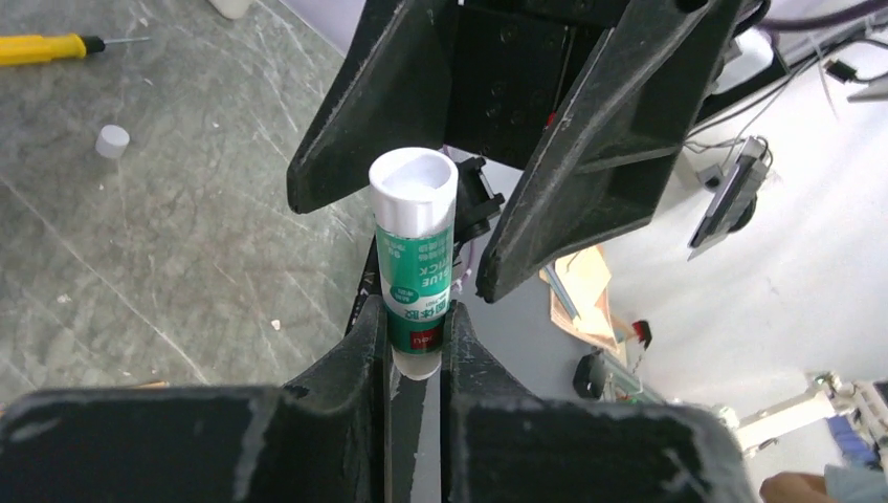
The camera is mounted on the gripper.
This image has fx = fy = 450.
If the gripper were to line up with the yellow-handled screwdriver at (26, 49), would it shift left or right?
Left, judging by the image.
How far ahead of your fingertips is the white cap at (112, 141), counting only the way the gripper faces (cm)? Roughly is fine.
22 centimeters more.
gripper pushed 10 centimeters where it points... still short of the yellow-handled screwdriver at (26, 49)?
yes
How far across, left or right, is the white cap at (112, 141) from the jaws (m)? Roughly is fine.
It's 0.27 meters to the left.
